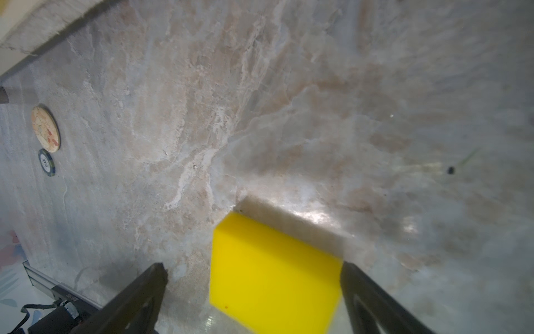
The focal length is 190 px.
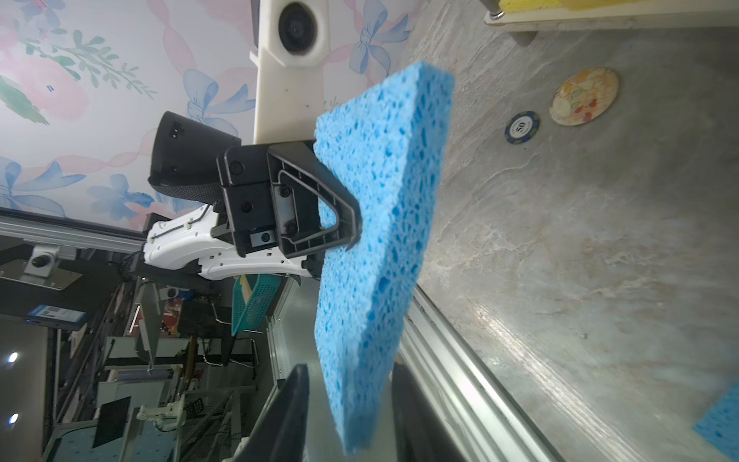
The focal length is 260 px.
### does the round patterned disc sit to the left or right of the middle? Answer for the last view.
Right.

